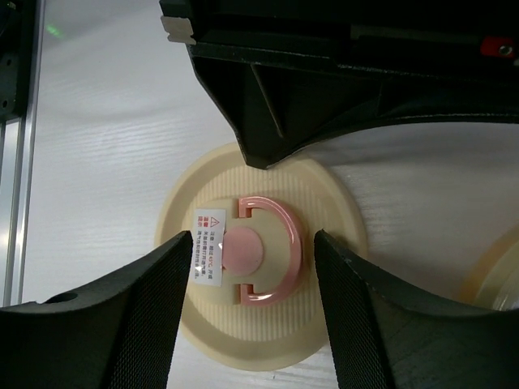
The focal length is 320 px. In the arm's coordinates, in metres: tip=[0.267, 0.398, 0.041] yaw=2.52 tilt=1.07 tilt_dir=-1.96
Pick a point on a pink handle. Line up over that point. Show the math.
Pink handle: pixel (296, 250)
Going straight down, the gripper lands at: (255, 240)
Error right in the image ≈ 0.021 m
Error up in the image ≈ -0.005 m
Image right, in the arm's axes = (cos(yaw), sin(yaw)) = (cos(2.52), sin(2.52)) = (-0.813, 0.582)
Image up, in the arm's axes = (-sin(yaw), cos(yaw)) = (-0.582, -0.813)
Move = error right × image right + error up × image up = 0.021 × (-0.813, 0.582) + (-0.005) × (-0.582, -0.813) = (-0.014, 0.016) m
Goal = tip + move = (0.267, 0.398) + (-0.014, 0.016) = (0.253, 0.414) m
Distance to move = √((-0.014)² + 0.016²) = 0.021 m
Lined up already (within 0.02 m)? 0.021 ≥ 0.02, so no
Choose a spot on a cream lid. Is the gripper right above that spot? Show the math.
Cream lid: pixel (324, 203)
Going straight down, the gripper lands at: (255, 240)
Error right in the image ≈ 0.034 m
Error up in the image ≈ 0.017 m
Image right, in the arm's axes = (cos(yaw), sin(yaw)) = (cos(2.52), sin(2.52)) = (-0.813, 0.582)
Image up, in the arm's axes = (-sin(yaw), cos(yaw)) = (-0.582, -0.813)
Move = error right × image right + error up × image up = 0.034 × (-0.813, 0.582) + 0.017 × (-0.582, -0.813) = (-0.038, 0.006) m
Goal = tip + move = (0.267, 0.398) + (-0.038, 0.006) = (0.229, 0.404) m
Distance to move = √((-0.038)² + 0.006²) = 0.038 m
Lined up (within 0.02 m)? 0.038 ≥ 0.02, so no
